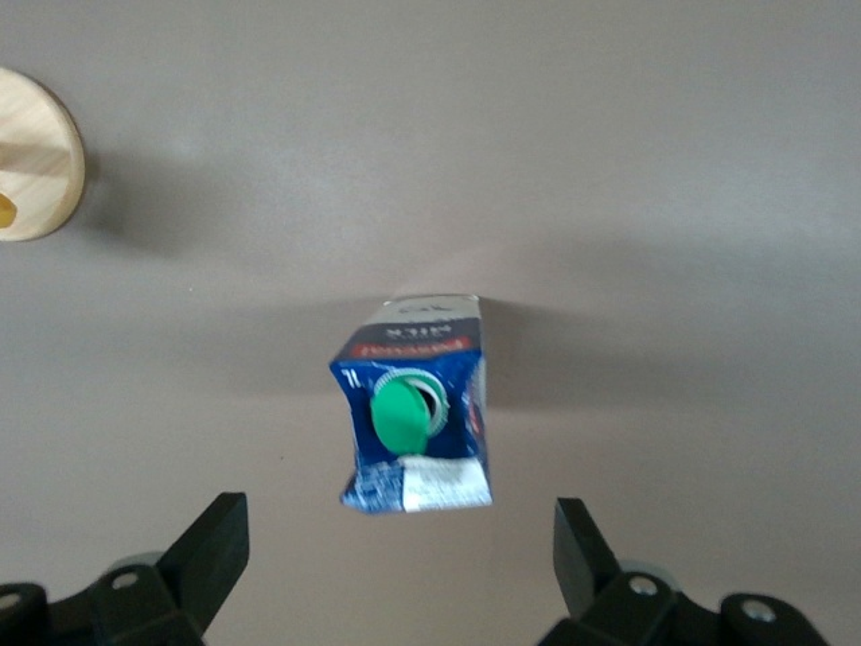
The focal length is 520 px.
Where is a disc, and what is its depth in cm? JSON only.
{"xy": [34, 175], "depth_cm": 38.8}
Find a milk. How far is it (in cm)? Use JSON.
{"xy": [412, 420], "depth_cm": 22.0}
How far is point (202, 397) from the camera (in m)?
0.438
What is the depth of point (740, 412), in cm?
42.1
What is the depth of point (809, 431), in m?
0.422
